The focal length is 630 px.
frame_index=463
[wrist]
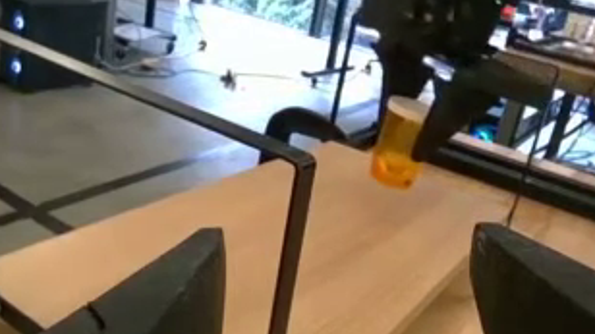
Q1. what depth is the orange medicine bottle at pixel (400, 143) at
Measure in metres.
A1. 0.50m.

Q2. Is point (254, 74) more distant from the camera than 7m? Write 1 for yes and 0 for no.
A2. 0

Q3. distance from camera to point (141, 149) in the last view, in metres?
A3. 2.89m.

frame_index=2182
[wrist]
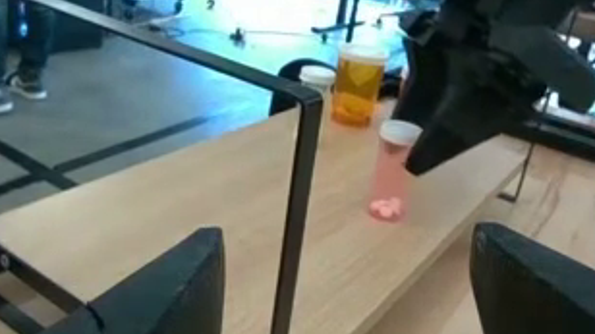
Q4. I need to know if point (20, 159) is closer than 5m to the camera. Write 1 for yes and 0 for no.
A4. 1

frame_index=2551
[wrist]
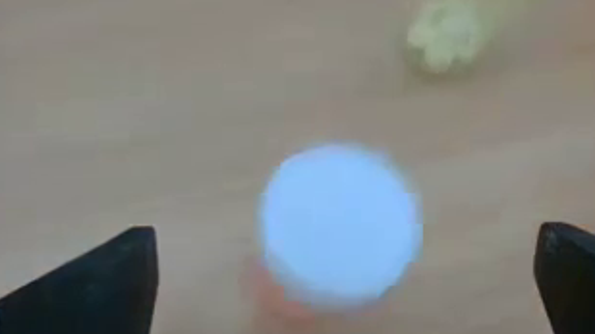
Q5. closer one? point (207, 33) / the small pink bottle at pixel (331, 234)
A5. The small pink bottle at pixel (331, 234).

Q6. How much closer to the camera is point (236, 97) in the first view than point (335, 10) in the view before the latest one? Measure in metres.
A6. 0.58m.

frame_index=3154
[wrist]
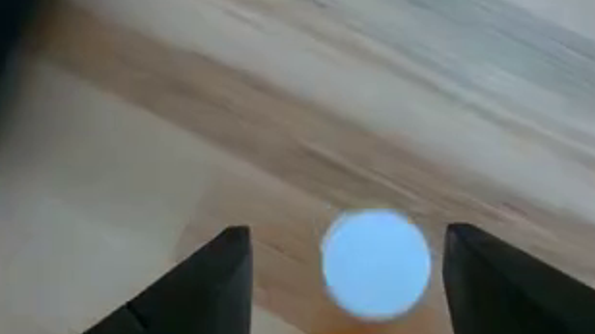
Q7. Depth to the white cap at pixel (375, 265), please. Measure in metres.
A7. 0.15m.

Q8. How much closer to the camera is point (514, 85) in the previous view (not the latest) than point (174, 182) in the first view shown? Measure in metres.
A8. 2.52m.

